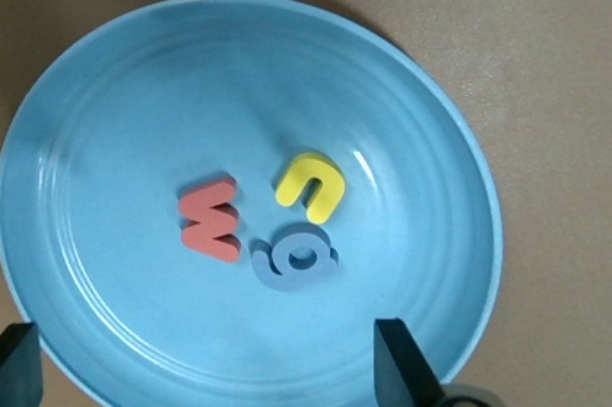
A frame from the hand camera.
how much up/down does the arm need to go, in the gripper's own frame, to face the yellow arch-shaped letter straight on
Give it in inches.
=> up: 1.4
how much up/down does the arm need to go, in the gripper's own frame, to face the sky blue plate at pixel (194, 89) straight on
Give it in inches.
=> up: 2.6
The gripper must shift which way to line up with the yellow arch-shaped letter, left or right?
=> right
Sideways adjustment for the sky blue plate? Give it in inches.
=> left: 0.3
How much farther forward along the gripper's axis is the yellow arch-shaped letter than the fingertips? Give it in inches.
=> 2.3
I need the approach-axis distance from the fingertips to the sky blue plate. Give it in inches.
=> 2.5
